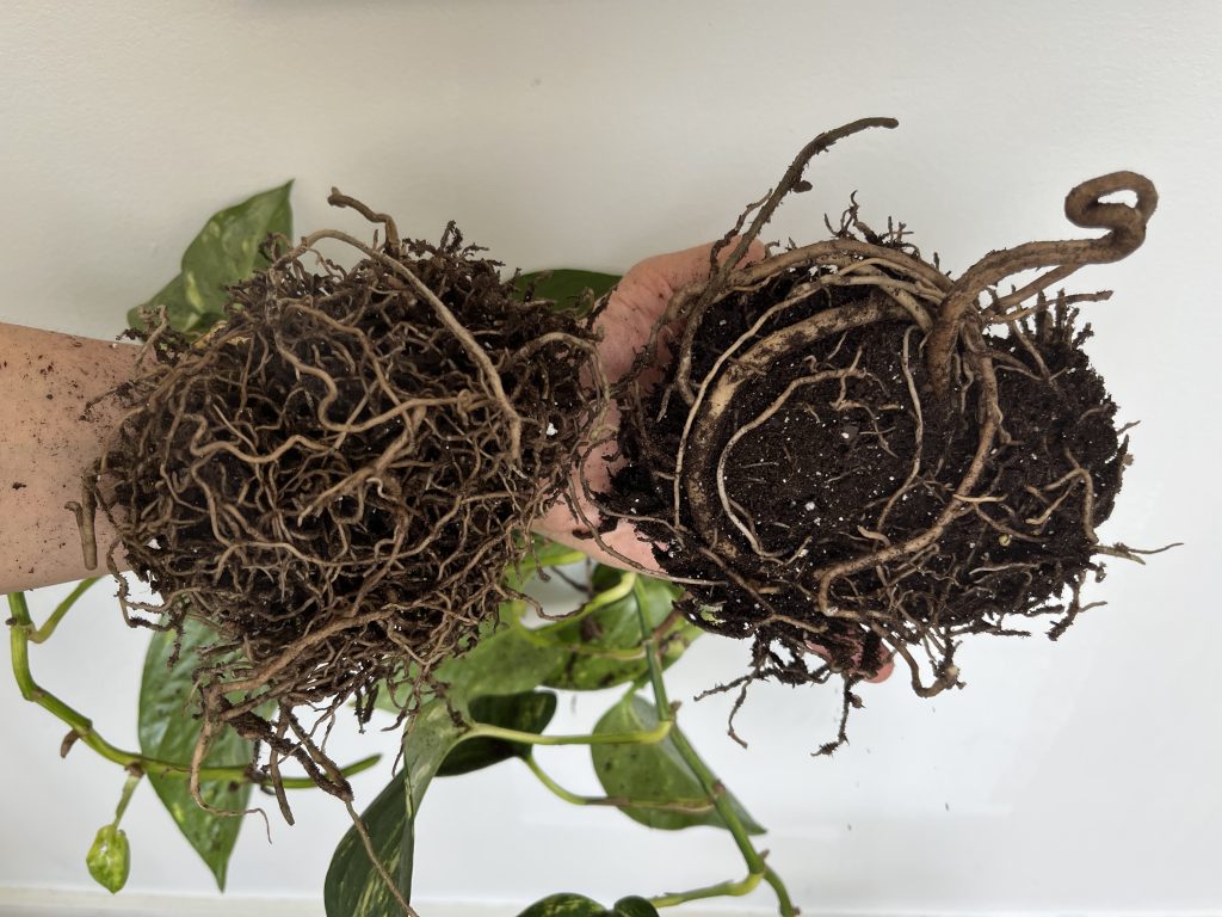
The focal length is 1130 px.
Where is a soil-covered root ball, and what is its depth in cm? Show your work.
Location: (880, 443)
Edge pixels: (660, 560), (1154, 203)
Size in pixels = √((1154 - 660)² + (560 - 203)²) = 609 px
Real size ≈ 15.3 cm
Depth = focal length × real size / size in pixels = 1130 × 15.3 / 609 = 28.4 cm
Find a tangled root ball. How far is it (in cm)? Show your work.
Location: (345, 472)
Edge pixels: (198, 682), (511, 282)
Size in pixels = √((511 - 198)² + (682 - 282)²) = 508 px
Real size ≈ 12.0 cm
Depth = focal length × real size / size in pixels = 1130 × 12.0 / 508 = 26.7 cm
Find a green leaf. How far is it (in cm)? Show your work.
Location: (180, 744)
Edge pixels: (160, 631), (223, 887)
Size in pixels = √((223 - 160)² + (887 - 631)²) = 264 px
Real size ≈ 8.7 cm
Depth = focal length × real size / size in pixels = 1130 × 8.7 / 264 = 37.2 cm
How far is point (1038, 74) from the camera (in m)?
0.33
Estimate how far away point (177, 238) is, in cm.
37.6
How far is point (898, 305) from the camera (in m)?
0.27
